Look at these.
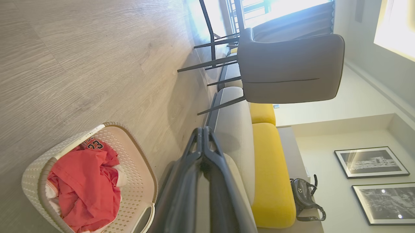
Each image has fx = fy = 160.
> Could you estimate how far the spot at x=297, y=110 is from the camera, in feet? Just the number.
8.4
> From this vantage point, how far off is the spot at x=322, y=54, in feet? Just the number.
2.5
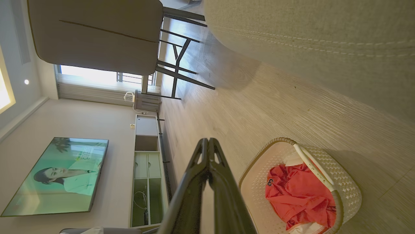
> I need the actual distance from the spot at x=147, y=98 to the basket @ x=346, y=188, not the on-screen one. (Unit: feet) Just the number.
10.3
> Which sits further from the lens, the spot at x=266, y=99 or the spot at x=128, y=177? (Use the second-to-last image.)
spot at x=266, y=99
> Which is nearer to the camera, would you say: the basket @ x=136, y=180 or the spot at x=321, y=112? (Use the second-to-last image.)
basket @ x=136, y=180
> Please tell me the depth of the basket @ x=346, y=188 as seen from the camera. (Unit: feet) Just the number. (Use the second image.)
1.0
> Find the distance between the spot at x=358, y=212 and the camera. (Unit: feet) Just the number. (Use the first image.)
4.9
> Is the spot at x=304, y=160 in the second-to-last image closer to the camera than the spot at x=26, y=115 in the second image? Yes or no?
Yes
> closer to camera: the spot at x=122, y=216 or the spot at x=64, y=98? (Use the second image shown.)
spot at x=122, y=216
